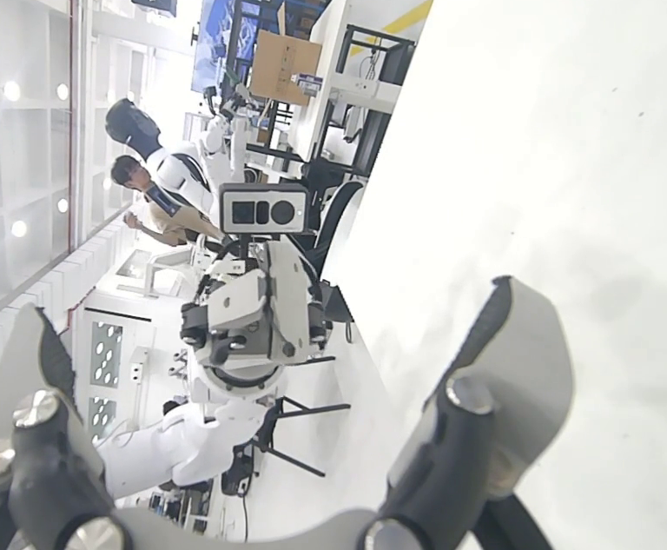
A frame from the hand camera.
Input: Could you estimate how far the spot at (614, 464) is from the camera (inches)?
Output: 8.2 inches.
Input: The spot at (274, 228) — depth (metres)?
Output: 0.290 metres.
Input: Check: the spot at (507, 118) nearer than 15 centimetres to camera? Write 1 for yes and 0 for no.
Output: 0
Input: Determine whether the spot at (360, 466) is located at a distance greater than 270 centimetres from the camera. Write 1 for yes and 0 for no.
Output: 0
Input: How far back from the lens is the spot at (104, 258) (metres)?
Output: 5.461 metres.
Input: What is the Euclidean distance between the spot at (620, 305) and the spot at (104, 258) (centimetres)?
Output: 637.1 centimetres.
